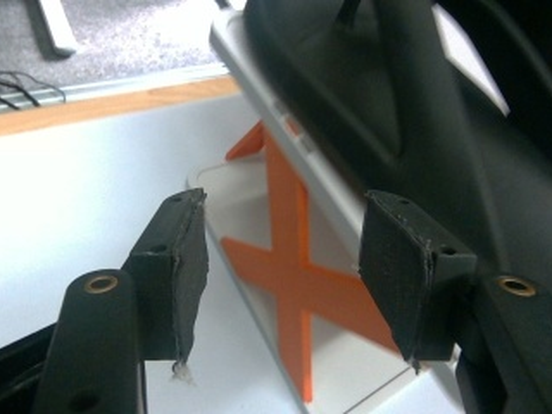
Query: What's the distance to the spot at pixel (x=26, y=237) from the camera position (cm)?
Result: around 29.4 cm
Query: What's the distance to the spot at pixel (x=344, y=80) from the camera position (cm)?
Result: around 19.3 cm
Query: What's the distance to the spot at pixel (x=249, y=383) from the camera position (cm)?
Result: around 28.6 cm
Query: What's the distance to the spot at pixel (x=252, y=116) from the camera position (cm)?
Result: around 43.9 cm
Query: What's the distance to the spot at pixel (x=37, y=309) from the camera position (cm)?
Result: around 26.9 cm
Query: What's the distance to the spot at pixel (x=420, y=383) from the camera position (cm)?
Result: around 31.9 cm
